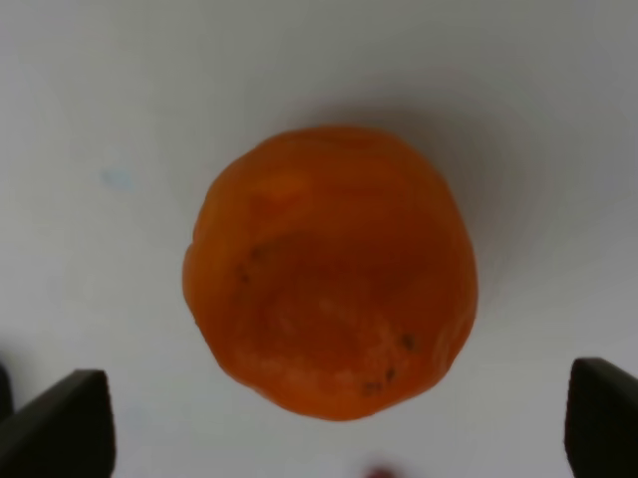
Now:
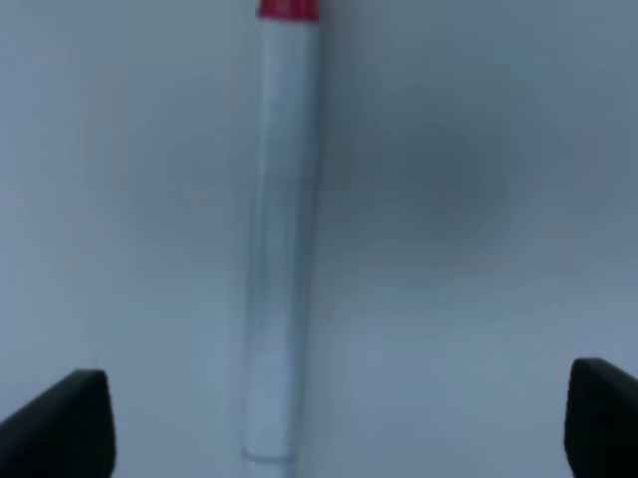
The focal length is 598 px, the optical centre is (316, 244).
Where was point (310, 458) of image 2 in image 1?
out of view
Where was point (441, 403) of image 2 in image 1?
out of view
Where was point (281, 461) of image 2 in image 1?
out of view
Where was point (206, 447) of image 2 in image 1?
out of view
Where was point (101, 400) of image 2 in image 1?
on the gripper
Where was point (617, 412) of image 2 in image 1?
on the gripper
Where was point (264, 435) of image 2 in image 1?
out of view
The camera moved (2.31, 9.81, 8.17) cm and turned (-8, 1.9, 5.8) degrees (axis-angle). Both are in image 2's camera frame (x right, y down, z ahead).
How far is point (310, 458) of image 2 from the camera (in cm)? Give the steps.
In image 1: out of view, so can't triangulate
Depth ≈ 20.2 cm
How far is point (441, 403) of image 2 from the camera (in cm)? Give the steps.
In image 1: out of view, so can't triangulate
Depth ≈ 19.1 cm
